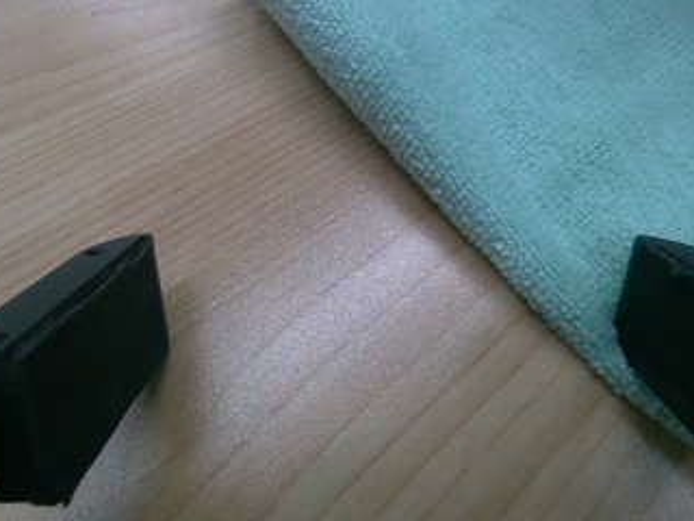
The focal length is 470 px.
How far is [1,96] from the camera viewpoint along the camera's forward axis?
0.401 feet

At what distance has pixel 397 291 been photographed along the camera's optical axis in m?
0.101

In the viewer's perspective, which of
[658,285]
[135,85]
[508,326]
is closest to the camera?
[658,285]

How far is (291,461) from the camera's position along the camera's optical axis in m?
0.088

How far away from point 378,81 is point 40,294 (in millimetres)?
72

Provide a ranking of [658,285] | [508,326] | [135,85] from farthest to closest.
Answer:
[135,85] > [508,326] > [658,285]

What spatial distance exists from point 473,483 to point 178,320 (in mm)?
66

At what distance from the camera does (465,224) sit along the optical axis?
0.097 meters

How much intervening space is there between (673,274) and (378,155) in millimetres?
67

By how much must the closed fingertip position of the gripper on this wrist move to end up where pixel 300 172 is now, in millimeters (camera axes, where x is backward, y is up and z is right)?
(-2, 23, -24)

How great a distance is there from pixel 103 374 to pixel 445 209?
0.231ft

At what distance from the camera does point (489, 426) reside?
0.090 m

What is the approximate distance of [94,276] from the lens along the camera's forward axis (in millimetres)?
69

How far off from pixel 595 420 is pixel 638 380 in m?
0.012

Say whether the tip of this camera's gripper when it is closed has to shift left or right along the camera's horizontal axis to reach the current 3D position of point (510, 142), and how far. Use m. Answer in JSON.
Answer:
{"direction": "right", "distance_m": 0.023}

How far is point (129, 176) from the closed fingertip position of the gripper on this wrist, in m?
0.068

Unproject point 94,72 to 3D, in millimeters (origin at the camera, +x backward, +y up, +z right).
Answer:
(-126, 50, -67)

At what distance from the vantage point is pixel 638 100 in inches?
4.35

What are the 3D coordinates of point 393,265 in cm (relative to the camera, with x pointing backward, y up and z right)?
(-10.4, -0.1, 1.0)

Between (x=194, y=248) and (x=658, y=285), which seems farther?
(x=194, y=248)

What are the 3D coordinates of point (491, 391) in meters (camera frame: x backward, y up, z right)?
(-0.093, -0.026, 0.029)

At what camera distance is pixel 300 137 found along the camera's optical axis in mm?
118

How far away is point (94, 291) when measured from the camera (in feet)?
0.224

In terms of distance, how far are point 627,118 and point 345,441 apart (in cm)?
9.6

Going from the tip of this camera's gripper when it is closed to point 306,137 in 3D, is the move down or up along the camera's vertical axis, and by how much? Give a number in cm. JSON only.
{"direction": "up", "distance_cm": 3.3}

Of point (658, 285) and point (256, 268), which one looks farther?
point (256, 268)

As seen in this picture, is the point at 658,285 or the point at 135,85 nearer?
the point at 658,285
